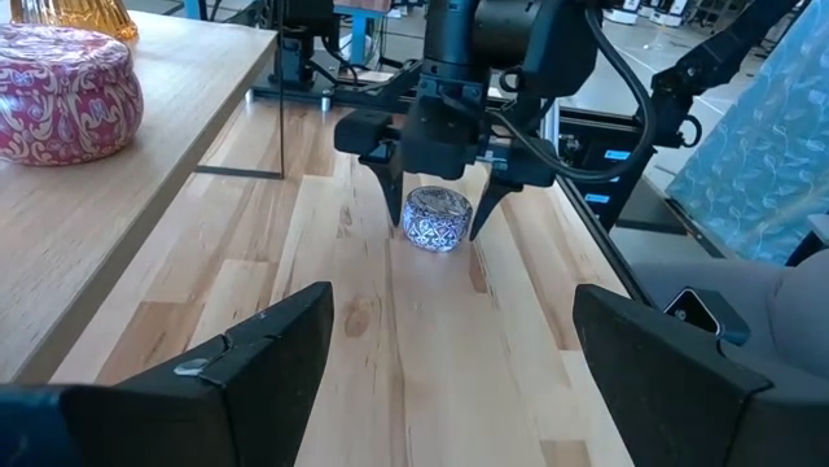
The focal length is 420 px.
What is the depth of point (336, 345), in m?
0.294
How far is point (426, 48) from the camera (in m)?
0.317
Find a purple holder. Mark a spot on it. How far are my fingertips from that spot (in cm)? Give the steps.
Where the fingertips would meet: at (456, 310), depth: about 11.0 cm
Purple holder: at (435, 217), depth: about 36.9 cm
Ahead = object depth - fingertip depth = 36.9 - 11.0 = 25.9 cm
Right of the fingertips: about 0.6 cm
Down from the fingertips: about -3.7 cm
Straight-line distance = sqrt(ahead^2 + right^2 + down^2) = sqrt(25.9^2 + 0.6^2 + (-3.7)^2) = 26.2 cm
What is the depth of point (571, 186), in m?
0.545
